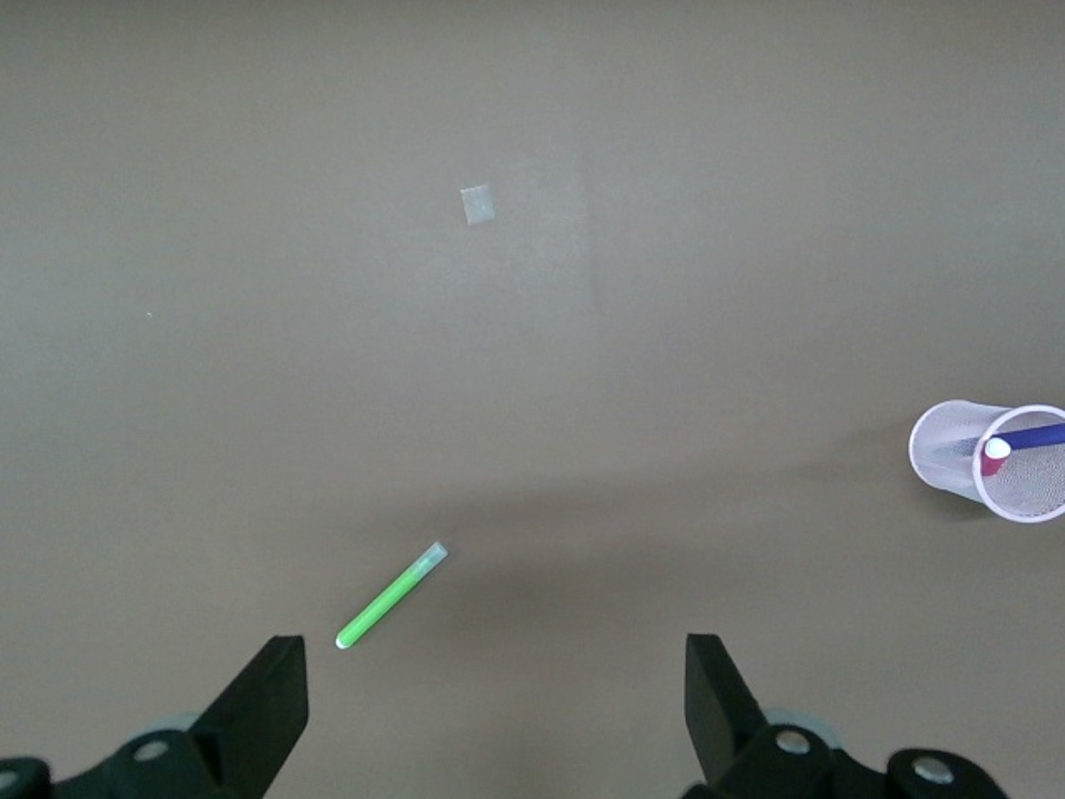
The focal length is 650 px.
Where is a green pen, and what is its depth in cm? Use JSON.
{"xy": [401, 586], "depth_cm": 58.6}
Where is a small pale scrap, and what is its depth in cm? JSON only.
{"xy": [475, 198], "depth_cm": 54.7}
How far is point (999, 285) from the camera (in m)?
0.56
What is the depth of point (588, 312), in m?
0.56
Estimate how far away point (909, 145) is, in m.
0.54
